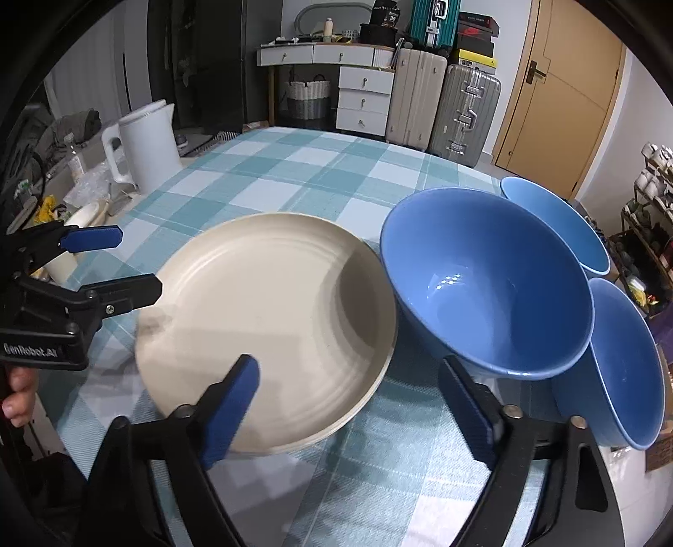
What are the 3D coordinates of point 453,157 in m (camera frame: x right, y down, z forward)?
(0.764, -0.963, 1.593)

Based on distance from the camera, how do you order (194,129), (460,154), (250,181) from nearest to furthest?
(250,181)
(460,154)
(194,129)

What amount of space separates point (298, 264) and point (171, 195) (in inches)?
12.32

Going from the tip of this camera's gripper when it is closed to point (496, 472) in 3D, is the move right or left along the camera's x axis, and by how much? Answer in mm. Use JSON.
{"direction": "right", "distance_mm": 35}

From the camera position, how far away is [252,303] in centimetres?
21.9

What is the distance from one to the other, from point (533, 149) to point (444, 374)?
2.69 meters

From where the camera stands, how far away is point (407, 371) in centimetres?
20.2

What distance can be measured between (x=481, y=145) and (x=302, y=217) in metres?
1.83

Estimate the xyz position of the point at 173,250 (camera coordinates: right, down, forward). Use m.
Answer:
(-0.221, -0.049, 0.268)

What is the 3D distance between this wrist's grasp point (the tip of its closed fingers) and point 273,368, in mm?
83

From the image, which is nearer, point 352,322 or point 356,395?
point 356,395

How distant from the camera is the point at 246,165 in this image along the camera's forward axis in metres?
0.41

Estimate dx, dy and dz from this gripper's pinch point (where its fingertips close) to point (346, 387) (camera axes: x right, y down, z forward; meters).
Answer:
(-0.003, 0.034, 0.048)

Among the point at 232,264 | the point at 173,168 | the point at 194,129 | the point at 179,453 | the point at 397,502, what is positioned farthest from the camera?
the point at 194,129

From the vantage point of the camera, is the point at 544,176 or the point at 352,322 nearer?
the point at 352,322

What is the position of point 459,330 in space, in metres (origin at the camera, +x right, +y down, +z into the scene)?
(0.099, 0.036, 0.214)

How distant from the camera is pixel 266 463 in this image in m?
0.15

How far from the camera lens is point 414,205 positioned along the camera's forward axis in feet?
0.67

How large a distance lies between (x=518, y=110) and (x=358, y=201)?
93.26 inches

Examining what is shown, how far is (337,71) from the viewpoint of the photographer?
5.093 feet

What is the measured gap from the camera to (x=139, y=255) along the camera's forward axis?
0.26 metres

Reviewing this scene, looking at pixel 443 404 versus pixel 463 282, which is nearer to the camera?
pixel 443 404

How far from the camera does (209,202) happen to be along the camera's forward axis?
0.33m

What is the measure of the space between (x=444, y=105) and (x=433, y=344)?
6.082ft

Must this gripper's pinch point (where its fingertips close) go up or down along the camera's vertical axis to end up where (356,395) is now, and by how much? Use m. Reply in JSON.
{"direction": "down", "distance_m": 0.034}

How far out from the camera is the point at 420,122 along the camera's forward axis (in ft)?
4.90

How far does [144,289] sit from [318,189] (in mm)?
291
